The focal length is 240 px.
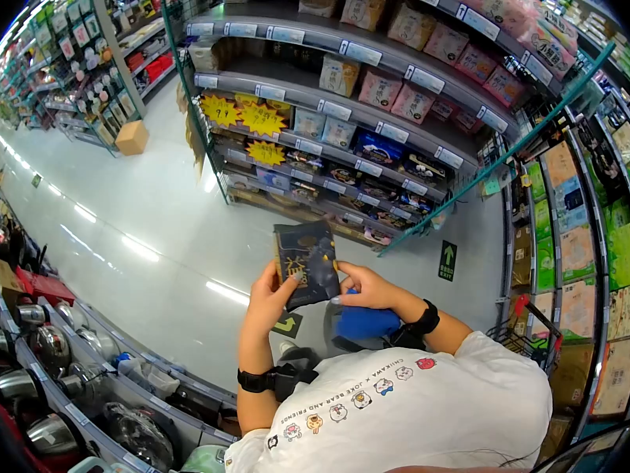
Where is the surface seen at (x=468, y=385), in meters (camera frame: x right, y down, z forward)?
(0.148, 0.144, 0.166)

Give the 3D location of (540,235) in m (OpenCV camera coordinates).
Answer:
(1.635, -0.008, 1.189)

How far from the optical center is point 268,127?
760mm

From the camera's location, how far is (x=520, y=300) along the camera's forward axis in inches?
22.79

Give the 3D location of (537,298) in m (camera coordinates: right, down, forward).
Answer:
(1.363, 0.378, 0.974)

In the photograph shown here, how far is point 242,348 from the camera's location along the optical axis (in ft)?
1.077

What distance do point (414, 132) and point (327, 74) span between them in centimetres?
29.1

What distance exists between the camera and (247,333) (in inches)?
12.92

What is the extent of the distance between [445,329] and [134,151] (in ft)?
7.716

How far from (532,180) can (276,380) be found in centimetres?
226.8

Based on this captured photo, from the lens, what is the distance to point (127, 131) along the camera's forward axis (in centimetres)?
140.4

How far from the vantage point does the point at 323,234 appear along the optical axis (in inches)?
14.96

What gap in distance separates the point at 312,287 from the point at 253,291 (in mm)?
89

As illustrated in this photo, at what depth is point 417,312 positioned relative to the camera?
14.39 inches

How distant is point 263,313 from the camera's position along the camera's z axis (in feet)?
1.087

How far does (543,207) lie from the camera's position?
1.261 m

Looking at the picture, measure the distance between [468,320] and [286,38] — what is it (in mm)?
2171
